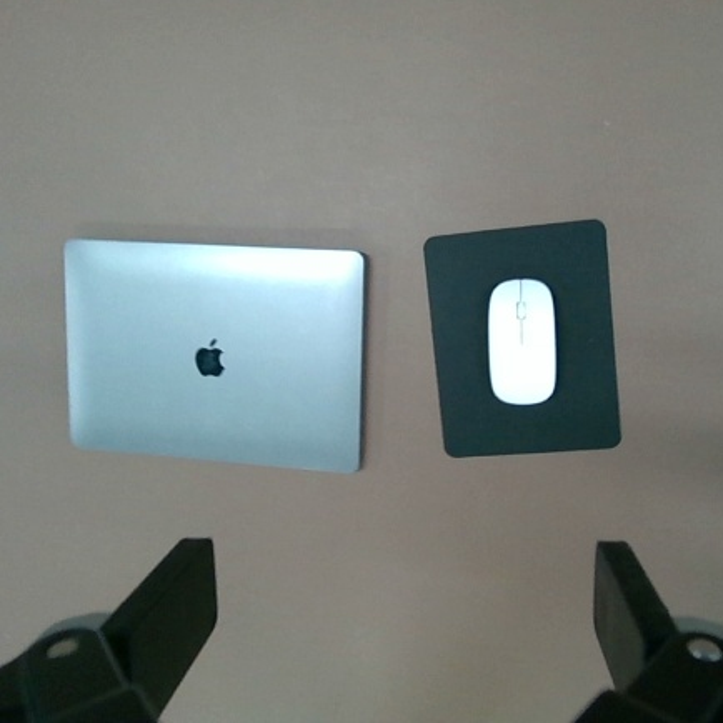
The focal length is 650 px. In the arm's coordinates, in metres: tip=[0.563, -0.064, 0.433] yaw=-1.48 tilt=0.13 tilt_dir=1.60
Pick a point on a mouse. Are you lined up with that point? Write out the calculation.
Mouse: at (523, 355)
Spot straight below the gripper: (493, 362)
Offset right in the picture ≈ 0.028 m
Offset up in the picture ≈ 0.007 m
Picture right, in the arm's axes = (cos(yaw), sin(yaw)) = (cos(-1.48), sin(-1.48)) = (0.091, -0.996)
Picture up, in the arm's axes = (-sin(yaw), cos(yaw)) = (0.996, 0.091)
Move = offset right · picture right + offset up · picture up = 0.028 · (0.091, -0.996) + 0.007 · (0.996, 0.091) = (0.010, -0.027) m
New position = tip + move = (0.563, -0.064) + (0.010, -0.027) = (0.573, -0.091) m
Distance to move = √(0.010² + (-0.027)²) = 0.029 m
Lined up (within 0.02 m)? 0.029 ≥ 0.02, so no
